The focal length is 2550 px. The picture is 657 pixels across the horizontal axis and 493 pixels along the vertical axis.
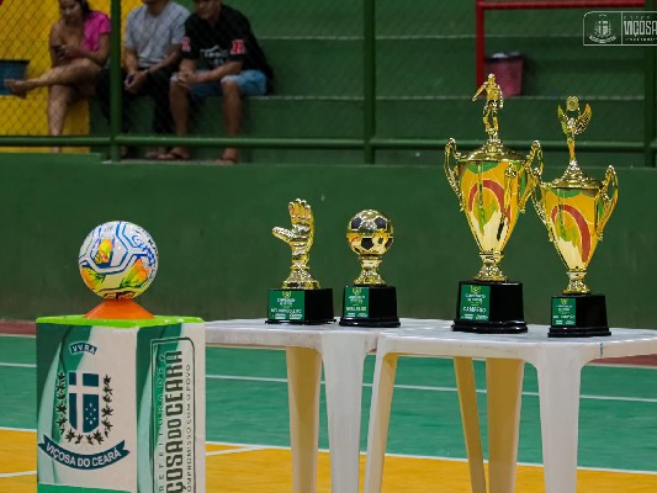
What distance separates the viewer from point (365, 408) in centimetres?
1272

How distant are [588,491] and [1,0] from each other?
10797 mm

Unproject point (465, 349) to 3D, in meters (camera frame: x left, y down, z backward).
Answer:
(-0.40, 0.30, -7.49)

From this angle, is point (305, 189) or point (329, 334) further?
point (305, 189)

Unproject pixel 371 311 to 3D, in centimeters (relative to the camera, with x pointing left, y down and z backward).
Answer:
(-14, 21, -823)

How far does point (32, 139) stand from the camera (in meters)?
18.3

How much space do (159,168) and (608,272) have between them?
363cm

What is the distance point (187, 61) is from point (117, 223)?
11.5 meters

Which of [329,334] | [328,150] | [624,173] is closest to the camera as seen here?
[329,334]

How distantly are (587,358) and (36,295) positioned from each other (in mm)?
11381

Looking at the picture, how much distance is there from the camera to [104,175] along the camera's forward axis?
59.4 feet

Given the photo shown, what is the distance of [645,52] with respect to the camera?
15812 mm

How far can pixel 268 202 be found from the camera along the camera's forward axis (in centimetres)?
1729

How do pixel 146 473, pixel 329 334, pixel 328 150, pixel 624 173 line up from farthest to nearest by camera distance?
pixel 328 150 > pixel 624 173 > pixel 329 334 > pixel 146 473

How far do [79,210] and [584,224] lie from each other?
1061cm

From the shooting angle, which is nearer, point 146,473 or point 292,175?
point 146,473

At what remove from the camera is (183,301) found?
17705mm

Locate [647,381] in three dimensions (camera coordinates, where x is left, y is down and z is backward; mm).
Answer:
(-1787, 755, -14282)

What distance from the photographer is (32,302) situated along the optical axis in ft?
60.4

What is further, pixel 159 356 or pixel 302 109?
pixel 302 109

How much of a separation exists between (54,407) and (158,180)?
37.5 ft

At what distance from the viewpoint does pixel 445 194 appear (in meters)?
16.5

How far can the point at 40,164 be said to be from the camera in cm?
1843
